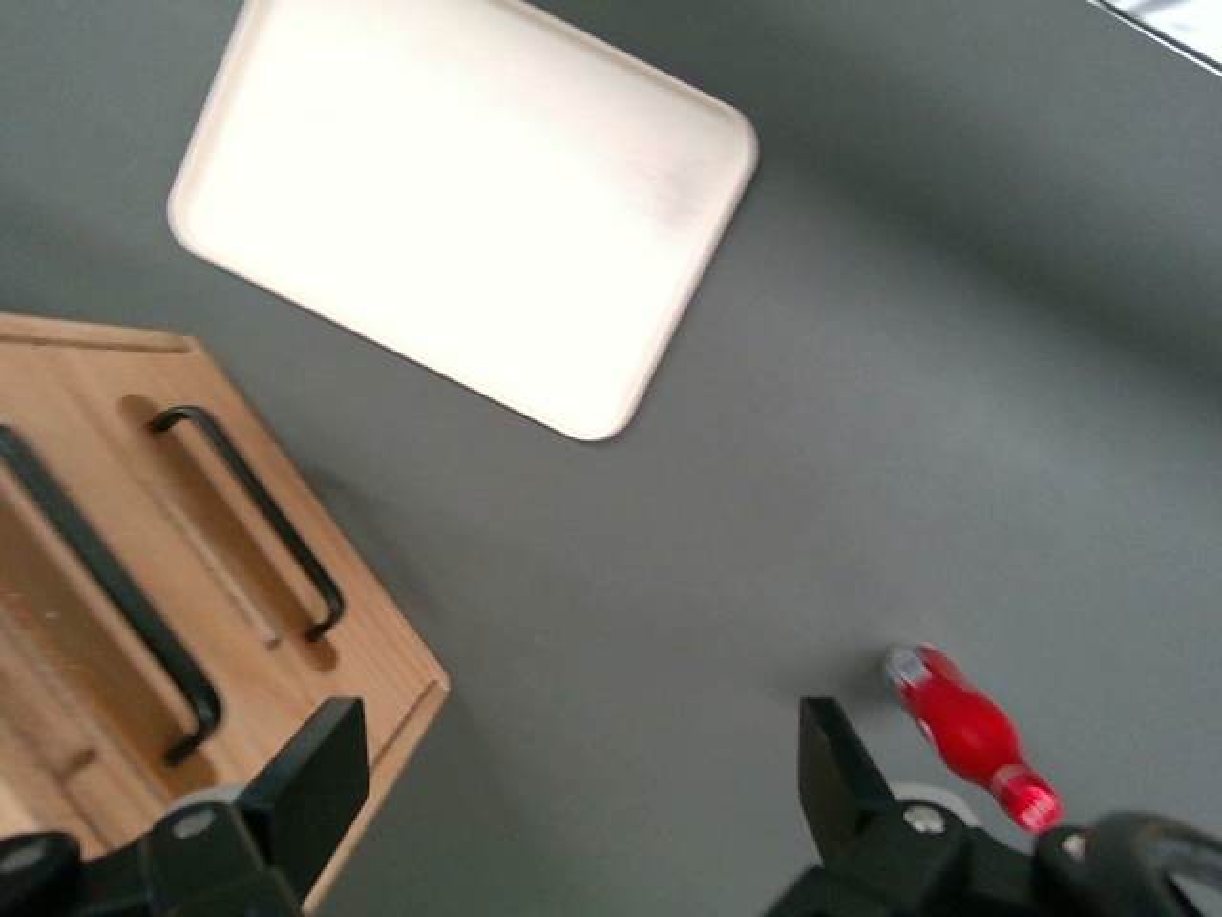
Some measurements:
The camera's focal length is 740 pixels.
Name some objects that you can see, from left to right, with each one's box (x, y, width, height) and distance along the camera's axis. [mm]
1. white rectangular tray: [168, 0, 588, 439], 551 mm
2. red bottle: [884, 644, 180, 189], 461 mm

